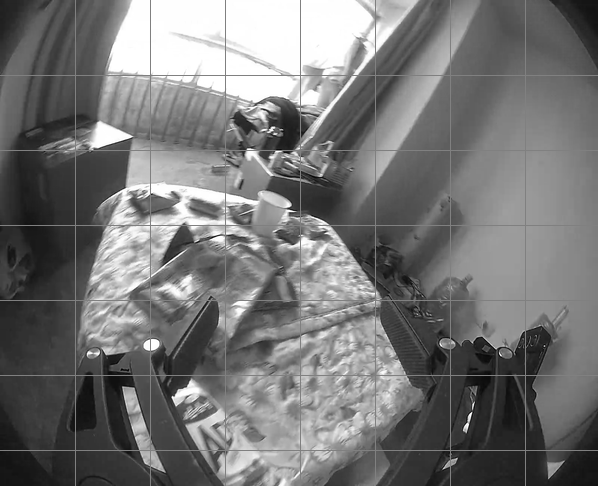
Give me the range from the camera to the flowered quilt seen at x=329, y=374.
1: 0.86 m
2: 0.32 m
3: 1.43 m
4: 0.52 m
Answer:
2
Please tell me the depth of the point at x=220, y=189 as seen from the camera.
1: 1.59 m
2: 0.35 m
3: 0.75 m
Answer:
1
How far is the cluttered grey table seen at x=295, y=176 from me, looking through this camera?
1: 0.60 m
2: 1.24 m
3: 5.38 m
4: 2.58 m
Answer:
2
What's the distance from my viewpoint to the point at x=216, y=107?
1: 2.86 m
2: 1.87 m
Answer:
2
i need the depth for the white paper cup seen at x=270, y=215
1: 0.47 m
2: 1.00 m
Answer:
1
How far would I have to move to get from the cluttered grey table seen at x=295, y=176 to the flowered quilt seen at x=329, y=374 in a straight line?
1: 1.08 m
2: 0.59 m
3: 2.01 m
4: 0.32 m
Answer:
1
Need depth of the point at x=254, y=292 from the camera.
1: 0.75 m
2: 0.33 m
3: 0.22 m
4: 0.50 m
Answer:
2
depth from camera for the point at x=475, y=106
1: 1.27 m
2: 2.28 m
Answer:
1
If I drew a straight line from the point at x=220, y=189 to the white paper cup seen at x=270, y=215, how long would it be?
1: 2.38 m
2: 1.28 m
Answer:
2
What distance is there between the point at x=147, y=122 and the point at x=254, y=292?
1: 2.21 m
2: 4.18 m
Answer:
1
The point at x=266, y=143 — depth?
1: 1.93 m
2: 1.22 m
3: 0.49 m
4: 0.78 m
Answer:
2
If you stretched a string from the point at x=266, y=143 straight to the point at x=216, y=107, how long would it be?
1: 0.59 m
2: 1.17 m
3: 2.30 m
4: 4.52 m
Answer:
2
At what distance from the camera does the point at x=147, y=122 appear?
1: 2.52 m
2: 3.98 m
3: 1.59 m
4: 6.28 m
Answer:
3
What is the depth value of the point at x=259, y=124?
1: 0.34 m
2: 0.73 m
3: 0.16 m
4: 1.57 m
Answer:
4
